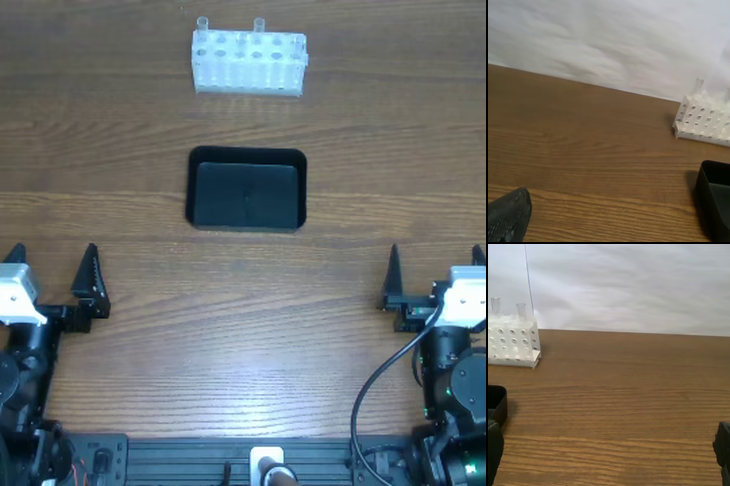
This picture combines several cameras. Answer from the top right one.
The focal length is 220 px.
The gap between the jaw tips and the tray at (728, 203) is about three hundred five millimetres.
